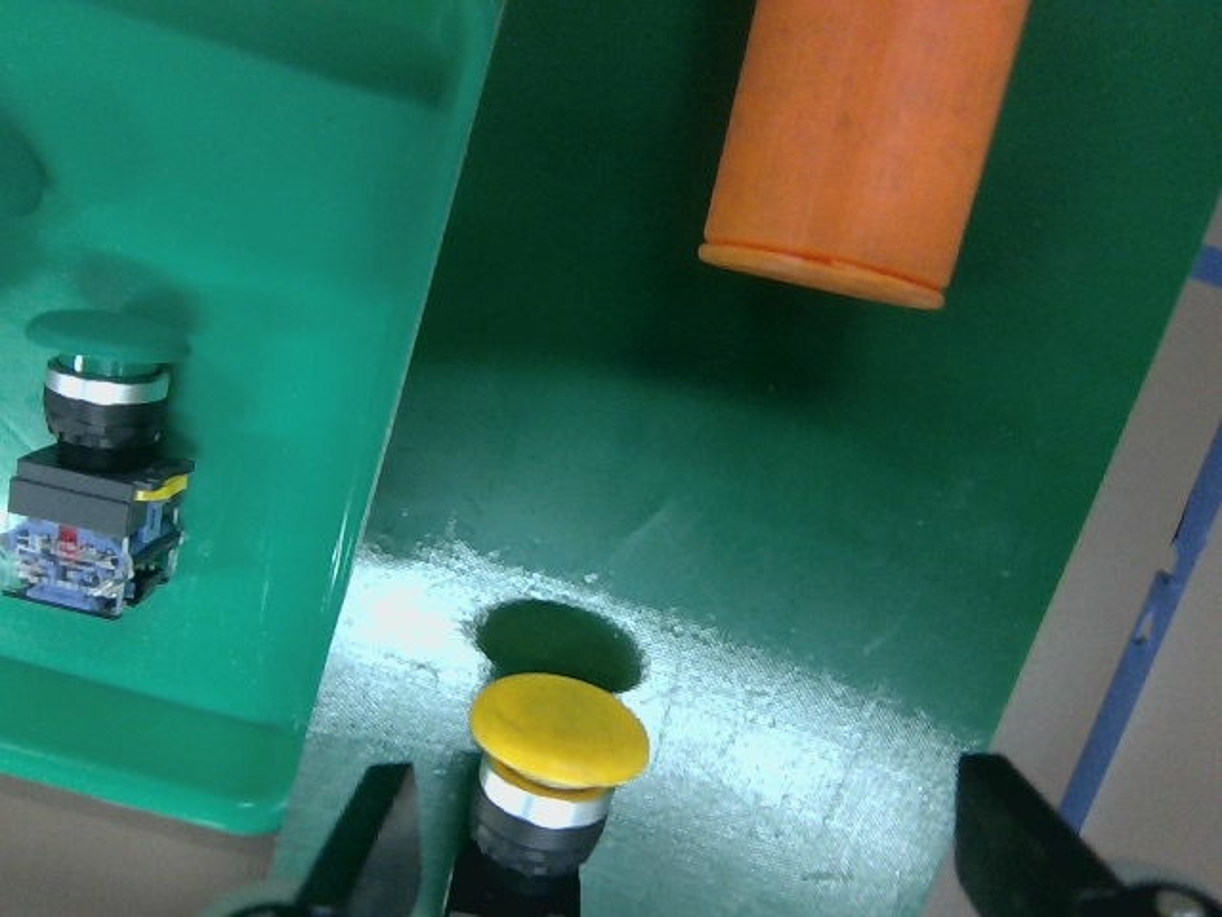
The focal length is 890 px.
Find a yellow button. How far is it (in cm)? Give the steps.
Location: (566, 734)
Edges: (474, 703), (646, 760)
Size in pixels = sqrt((646 - 474)^2 + (760 - 703)^2) = 181 px
Real size: about 3.8 cm
Distance = focal length * real size / size in pixels = 890 * 3.8 / 181 = 18.7 cm
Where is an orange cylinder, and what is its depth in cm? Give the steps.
Location: (867, 104)
Edges: (736, 101), (983, 158)
Size in pixels = sqrt((983 - 736)^2 + (158 - 101)^2) = 253 px
Real size: about 4.1 cm
Distance = focal length * real size / size in pixels = 890 * 4.1 / 253 = 14.4 cm
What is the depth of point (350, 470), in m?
0.262
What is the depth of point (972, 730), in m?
0.198
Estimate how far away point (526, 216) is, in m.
0.181
